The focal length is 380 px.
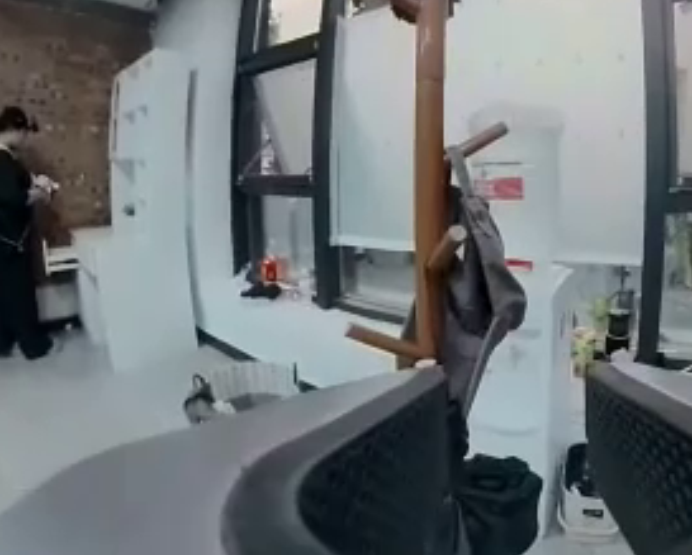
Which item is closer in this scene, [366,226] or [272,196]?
[366,226]

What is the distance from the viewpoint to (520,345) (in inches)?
37.17

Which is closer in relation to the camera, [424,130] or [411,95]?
[424,130]

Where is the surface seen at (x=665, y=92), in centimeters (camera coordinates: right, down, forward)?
(103.1, -60.3, 86.2)

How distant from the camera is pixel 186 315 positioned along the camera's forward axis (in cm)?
283.0

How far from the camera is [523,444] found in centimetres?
100.7

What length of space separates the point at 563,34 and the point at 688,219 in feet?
3.06

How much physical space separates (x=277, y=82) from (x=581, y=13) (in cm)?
202.5

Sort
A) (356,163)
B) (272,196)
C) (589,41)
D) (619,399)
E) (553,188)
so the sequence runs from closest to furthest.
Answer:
(619,399)
(553,188)
(589,41)
(356,163)
(272,196)

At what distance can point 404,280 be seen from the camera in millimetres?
2119

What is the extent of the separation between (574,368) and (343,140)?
65.98 inches

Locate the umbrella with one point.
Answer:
(482,513)

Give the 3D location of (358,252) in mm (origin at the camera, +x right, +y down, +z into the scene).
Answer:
(70, -145, 2320)

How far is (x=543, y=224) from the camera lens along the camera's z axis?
0.91 metres

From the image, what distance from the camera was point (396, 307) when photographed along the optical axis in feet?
7.03

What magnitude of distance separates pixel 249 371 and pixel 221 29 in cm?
225.5

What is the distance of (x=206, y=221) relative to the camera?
9.140ft

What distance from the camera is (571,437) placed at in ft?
3.80
